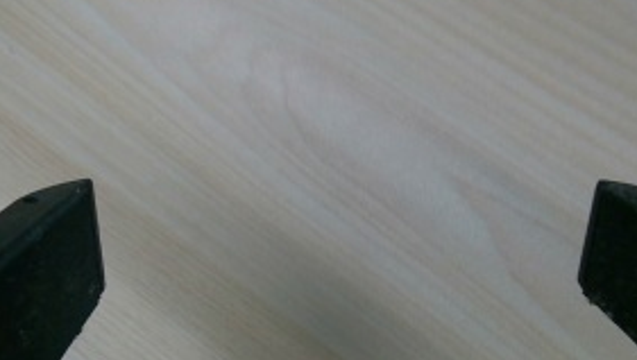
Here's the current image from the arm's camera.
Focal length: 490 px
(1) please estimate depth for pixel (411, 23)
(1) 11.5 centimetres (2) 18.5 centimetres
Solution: 2
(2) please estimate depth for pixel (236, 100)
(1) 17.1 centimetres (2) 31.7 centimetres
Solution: 1
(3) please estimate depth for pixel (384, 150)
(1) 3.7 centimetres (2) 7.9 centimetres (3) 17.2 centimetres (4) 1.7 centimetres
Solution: 3
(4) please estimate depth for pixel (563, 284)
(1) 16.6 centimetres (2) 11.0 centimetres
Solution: 1
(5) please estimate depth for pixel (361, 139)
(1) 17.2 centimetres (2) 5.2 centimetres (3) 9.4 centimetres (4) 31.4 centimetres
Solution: 1
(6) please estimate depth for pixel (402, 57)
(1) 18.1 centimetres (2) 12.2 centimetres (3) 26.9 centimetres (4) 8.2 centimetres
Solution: 1
